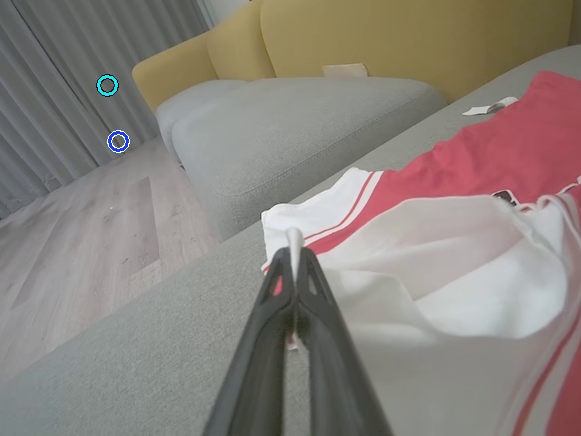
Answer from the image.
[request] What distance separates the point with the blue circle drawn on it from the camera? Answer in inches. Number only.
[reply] 127.4
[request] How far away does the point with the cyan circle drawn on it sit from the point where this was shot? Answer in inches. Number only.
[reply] 118.4
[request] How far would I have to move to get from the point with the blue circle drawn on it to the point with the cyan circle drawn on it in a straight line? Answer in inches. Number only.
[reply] 22.4
